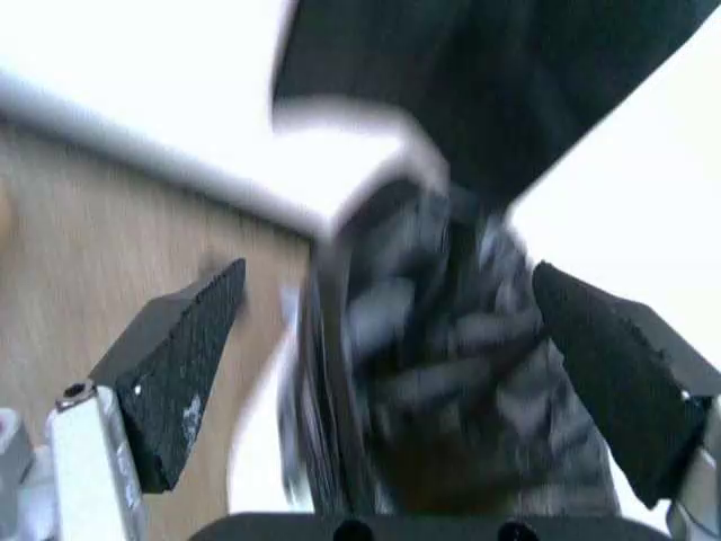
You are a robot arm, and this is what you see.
Find the depth of point 112,267.
Options: 438 mm | 217 mm | 887 mm
=> 438 mm
When you look at this picture and think about how far things are from the camera, which would you say is nearer, point 542,229 or point 446,127?
Options: point 542,229 | point 446,127
=> point 446,127
What distance separates point 491,88 from the camera?
Options: 338 mm | 509 mm
=> 338 mm
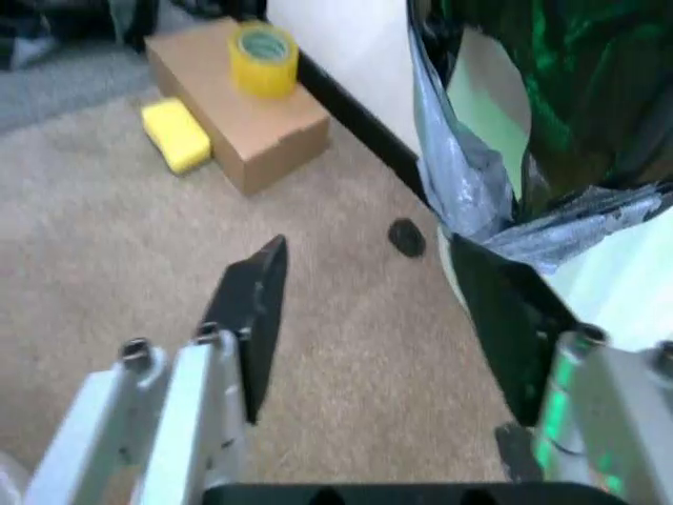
Find the depth of point 411,160.
Options: 613 mm | 969 mm | 2425 mm | 1533 mm
=> 613 mm
When you look at this picture and think about how far things are from the camera, which would you say is nearer, point 266,93 or point 521,450?
Options: point 266,93 | point 521,450
=> point 521,450
What distance separates point 44,390 from the camera?
Options: 329 mm | 205 mm
=> 329 mm
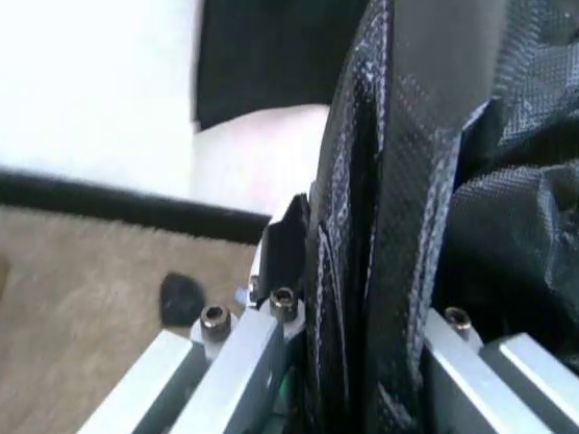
Find the depth of point 347,170.
Options: 123 mm | 83 mm | 183 mm
=> 83 mm
When you look at this picture and think about how far things are from the camera, which would you say is nearer, point 1,311 or point 371,267?
Options: point 371,267 | point 1,311
=> point 371,267
What distance separates point 231,137 from the camera?
Options: 412 mm | 258 mm
=> 412 mm
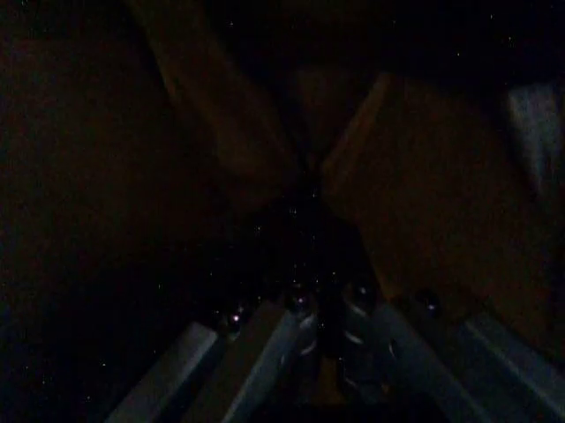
Find the depth of point 302,311.
Options: 295 mm | 159 mm | 548 mm | 86 mm
=> 86 mm
What distance separates point 274,330 from the camera?
Options: 46 mm | 74 mm | 28 mm
=> 74 mm
